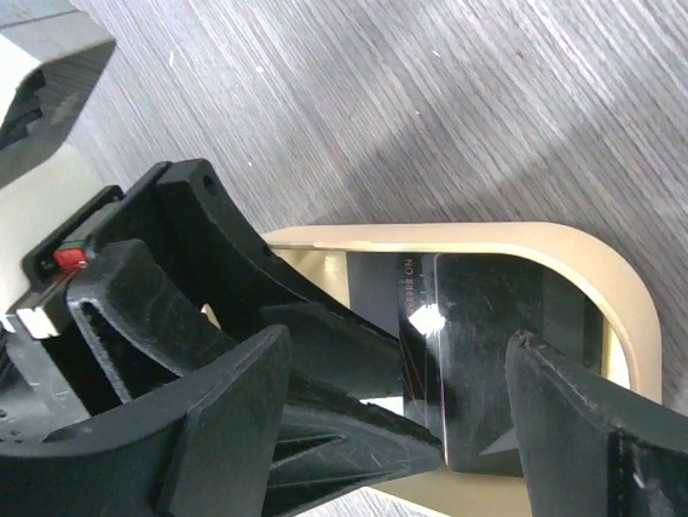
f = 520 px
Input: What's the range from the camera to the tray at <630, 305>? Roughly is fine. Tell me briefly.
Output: The tray at <630, 305> has a depth from the camera of 14 centimetres.
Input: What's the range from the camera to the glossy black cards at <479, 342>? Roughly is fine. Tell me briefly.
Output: The glossy black cards at <479, 342> has a depth from the camera of 17 centimetres.
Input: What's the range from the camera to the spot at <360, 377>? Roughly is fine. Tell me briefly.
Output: The spot at <360, 377> has a depth from the camera of 20 centimetres.
